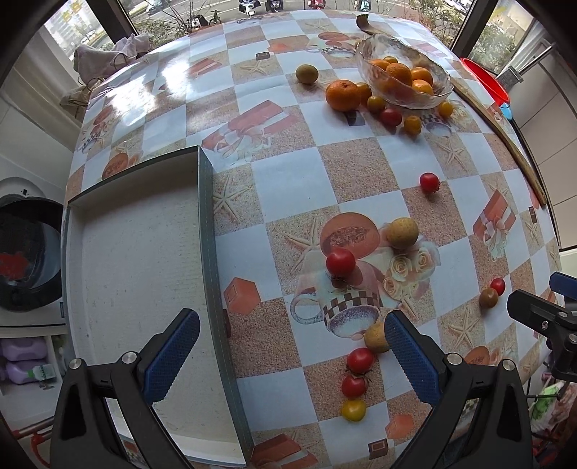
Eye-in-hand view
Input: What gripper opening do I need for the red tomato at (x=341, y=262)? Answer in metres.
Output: Somewhere near 0.023 metres.
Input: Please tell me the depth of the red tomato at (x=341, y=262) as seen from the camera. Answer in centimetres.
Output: Looks like 16.5 centimetres.
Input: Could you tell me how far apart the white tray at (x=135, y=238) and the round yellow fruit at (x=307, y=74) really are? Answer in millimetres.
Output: About 264 millimetres, straight-line.
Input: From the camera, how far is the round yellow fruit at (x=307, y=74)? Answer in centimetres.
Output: Approximately 20.2 centimetres.
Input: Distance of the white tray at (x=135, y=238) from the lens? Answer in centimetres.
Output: Looks like 19.0 centimetres.
